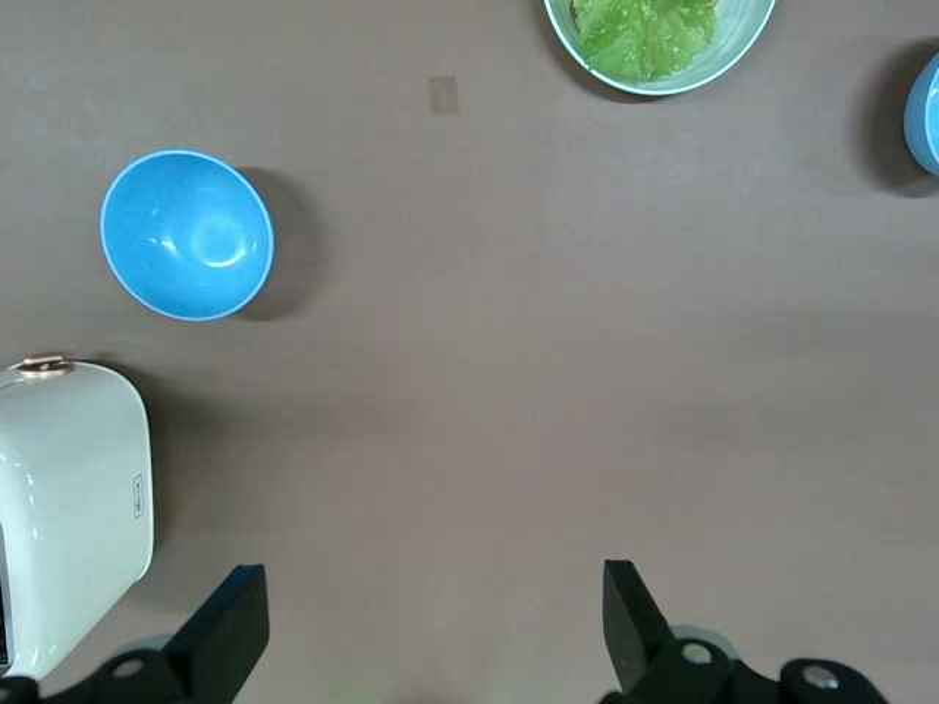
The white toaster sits 404 millimeters from the gripper's fingertips.
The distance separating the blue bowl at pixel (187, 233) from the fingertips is 444 millimeters.
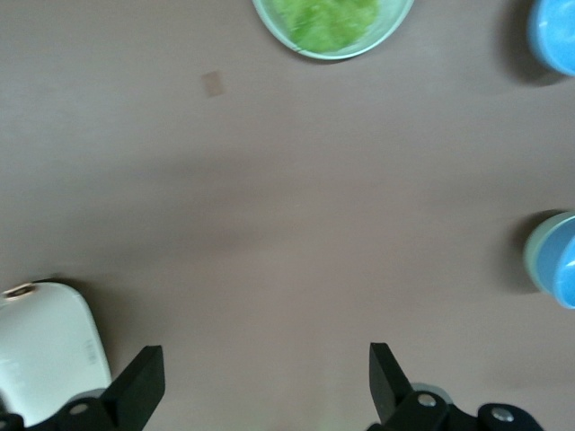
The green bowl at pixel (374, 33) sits 403 millimeters from the gripper's fingertips.
